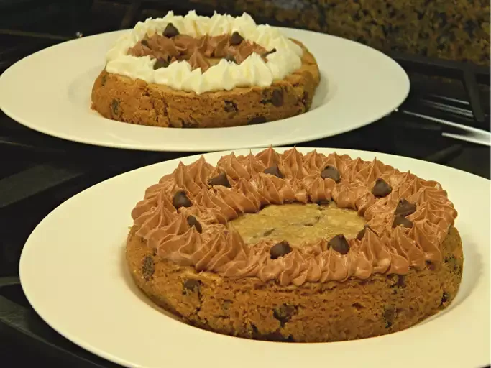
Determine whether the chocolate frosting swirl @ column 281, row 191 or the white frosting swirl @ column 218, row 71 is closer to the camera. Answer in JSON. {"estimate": "chocolate frosting swirl"}
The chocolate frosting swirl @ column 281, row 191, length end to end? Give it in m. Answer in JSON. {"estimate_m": 0.175}
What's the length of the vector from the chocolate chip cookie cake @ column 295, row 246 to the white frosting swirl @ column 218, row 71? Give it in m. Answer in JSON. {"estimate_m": 0.272}
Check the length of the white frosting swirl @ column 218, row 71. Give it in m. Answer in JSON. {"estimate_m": 0.147}
